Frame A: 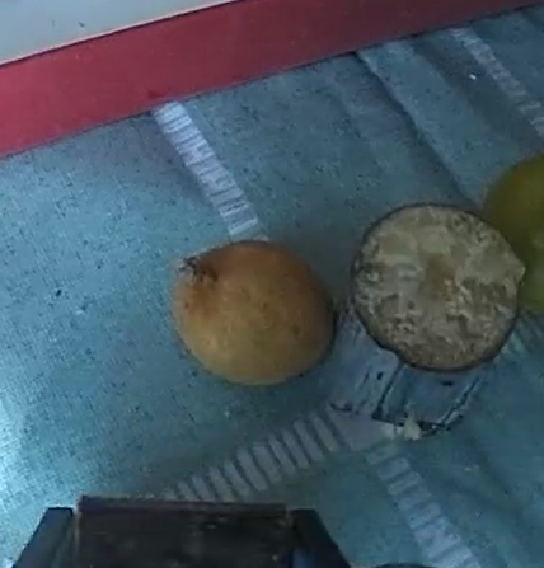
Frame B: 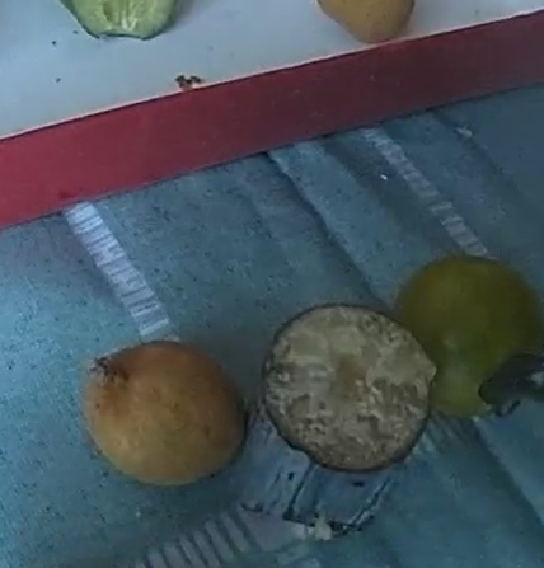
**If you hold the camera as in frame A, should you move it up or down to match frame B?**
Up

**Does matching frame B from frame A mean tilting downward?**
No

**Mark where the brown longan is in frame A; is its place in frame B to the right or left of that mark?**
Left

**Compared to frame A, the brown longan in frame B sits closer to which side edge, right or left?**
Left

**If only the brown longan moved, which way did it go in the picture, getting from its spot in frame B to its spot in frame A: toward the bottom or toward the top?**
Toward the top

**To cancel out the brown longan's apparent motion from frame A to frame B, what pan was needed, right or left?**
Left

